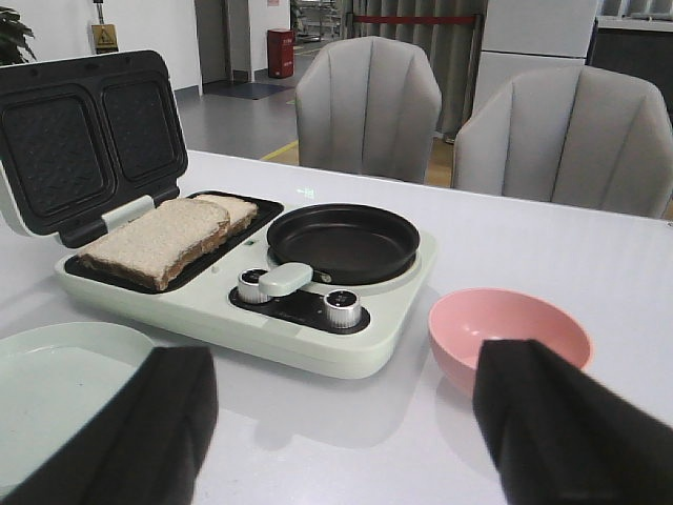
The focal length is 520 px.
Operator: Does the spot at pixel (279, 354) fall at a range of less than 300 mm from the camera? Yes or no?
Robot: No.
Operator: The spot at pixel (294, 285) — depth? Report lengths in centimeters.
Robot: Around 42.8 cm.
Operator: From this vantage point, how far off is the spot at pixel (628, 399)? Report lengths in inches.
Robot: Roughly 17.7 in from the viewpoint.
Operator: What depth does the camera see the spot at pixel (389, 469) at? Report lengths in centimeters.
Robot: Roughly 38.1 cm.
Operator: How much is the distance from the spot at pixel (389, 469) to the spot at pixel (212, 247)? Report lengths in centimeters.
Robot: Estimated: 28.6 cm.
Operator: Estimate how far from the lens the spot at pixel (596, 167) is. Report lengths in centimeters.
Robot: About 121.1 cm from the camera.
